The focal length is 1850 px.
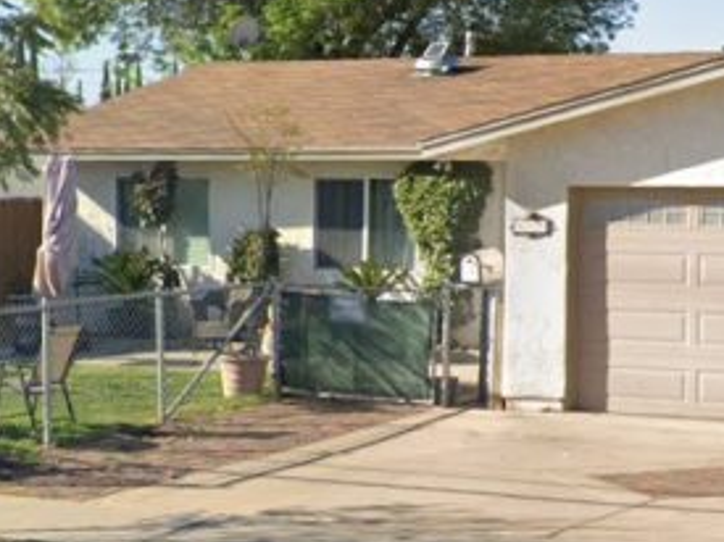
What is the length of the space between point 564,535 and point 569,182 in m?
6.66

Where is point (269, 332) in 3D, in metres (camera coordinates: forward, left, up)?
(19.91, 0.99, -0.66)

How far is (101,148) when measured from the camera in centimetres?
2638

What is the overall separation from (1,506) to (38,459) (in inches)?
73.0

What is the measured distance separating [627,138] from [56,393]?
639 centimetres

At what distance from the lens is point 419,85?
27407 mm

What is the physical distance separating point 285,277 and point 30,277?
603 cm

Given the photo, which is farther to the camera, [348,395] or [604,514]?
[348,395]

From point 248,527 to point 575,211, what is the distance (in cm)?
695

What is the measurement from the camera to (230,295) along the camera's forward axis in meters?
23.6

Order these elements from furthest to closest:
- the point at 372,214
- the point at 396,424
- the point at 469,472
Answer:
the point at 372,214 → the point at 396,424 → the point at 469,472

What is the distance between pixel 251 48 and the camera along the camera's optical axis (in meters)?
41.2

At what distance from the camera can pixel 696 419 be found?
701 inches

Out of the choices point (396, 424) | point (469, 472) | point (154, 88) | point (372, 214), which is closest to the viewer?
point (469, 472)

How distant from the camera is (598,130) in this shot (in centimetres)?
1804

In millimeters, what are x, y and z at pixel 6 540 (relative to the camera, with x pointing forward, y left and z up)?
(11959, 2265, -1717)

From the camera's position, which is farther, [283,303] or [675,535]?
[283,303]

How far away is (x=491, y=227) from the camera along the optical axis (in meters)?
23.8

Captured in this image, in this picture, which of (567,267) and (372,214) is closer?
(567,267)

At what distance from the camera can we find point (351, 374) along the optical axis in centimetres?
1910

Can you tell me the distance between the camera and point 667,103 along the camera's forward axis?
58.0 ft

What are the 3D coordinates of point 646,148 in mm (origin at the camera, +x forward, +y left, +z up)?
(17808, -2754, 1184)

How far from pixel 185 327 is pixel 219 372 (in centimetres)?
491
